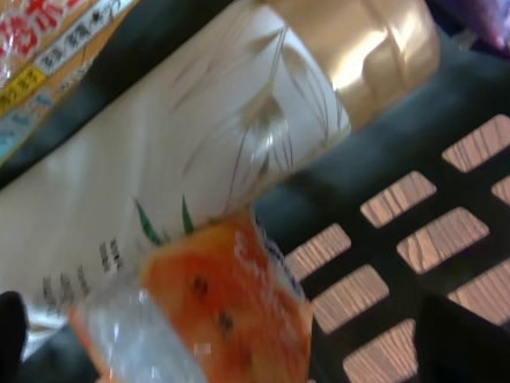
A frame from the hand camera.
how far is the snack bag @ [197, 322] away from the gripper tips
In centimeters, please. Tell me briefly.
The distance from the fingertips to the snack bag @ [197, 322] is 2.3 cm.

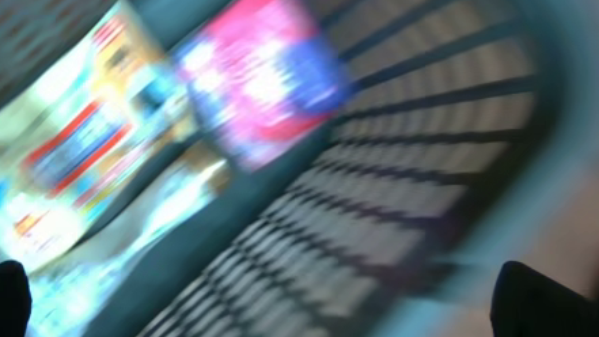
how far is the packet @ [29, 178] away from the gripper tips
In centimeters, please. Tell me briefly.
The distance from the fingertips to the packet @ [29, 178] is 31.8 cm.

